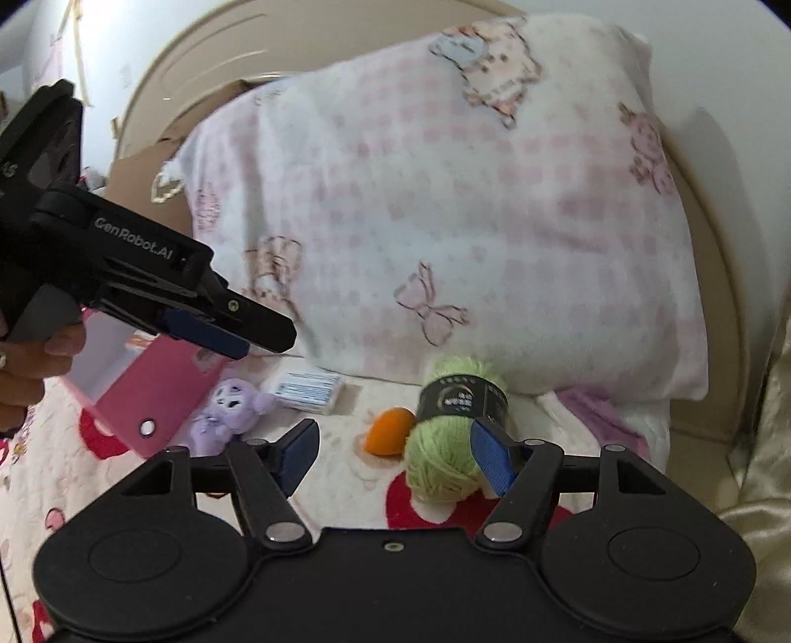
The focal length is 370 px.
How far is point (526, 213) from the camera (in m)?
0.27
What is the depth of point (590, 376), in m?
0.28
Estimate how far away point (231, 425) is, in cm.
34.4
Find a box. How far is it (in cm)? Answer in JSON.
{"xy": [148, 390], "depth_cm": 34.3}
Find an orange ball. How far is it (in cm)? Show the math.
Position in the image: (391, 430)
Opposite edges: (378, 457), (398, 407)
Span in the image = sqrt((398 - 378)**2 + (457 - 407)**2) = 54 px
Real span ~ 4.7 cm
Distance = focal length * real span / span in the image = 370 * 4.7 / 54 = 32.2 cm
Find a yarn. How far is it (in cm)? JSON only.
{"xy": [445, 460], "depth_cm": 23.7}
